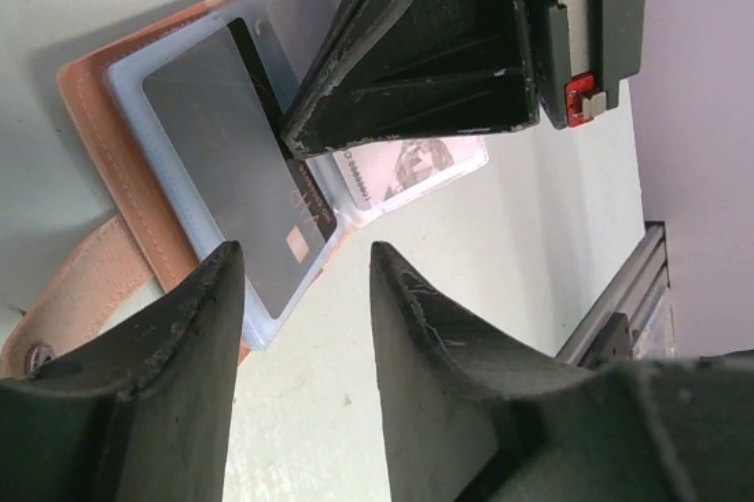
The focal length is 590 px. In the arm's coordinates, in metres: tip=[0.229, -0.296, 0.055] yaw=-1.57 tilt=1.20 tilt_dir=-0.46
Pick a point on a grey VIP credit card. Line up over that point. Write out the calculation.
Grey VIP credit card: at (209, 91)
Going straight down, the gripper lands at: (186, 255)
Error right in the image ~ -0.001 m
Error up in the image ~ 0.049 m
Image right, in the arm's axes = (cos(yaw), sin(yaw)) = (cos(-1.57), sin(-1.57)) = (0.001, -1.000)
Image up, in the arm's axes = (-sin(yaw), cos(yaw)) = (1.000, 0.001)
Move = error right * image right + error up * image up = -0.001 * (0.001, -1.000) + 0.049 * (1.000, 0.001) = (0.049, 0.001) m
Goal = tip + move = (0.229, -0.296) + (0.049, 0.001) = (0.278, -0.295) m
Length of the move = sqrt(0.049**2 + 0.001**2) = 0.049 m
Lined up before the move (within 0.02 m)? 0.049 >= 0.02, so no
